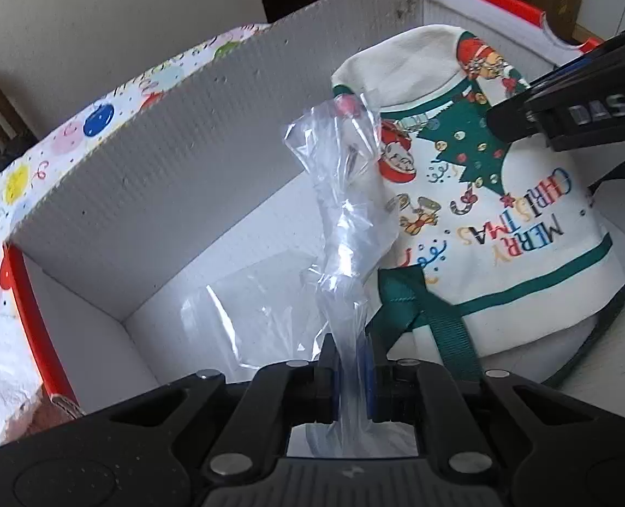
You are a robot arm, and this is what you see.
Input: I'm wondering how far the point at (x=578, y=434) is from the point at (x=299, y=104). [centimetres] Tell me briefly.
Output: 21 centimetres or so.
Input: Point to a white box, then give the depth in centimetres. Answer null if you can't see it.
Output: (x=148, y=167), 18 centimetres
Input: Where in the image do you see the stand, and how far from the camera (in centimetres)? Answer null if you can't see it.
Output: null
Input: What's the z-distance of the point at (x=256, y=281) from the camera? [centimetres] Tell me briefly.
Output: Roughly 23 centimetres.
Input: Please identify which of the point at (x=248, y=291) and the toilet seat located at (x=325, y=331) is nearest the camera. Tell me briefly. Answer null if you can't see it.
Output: null
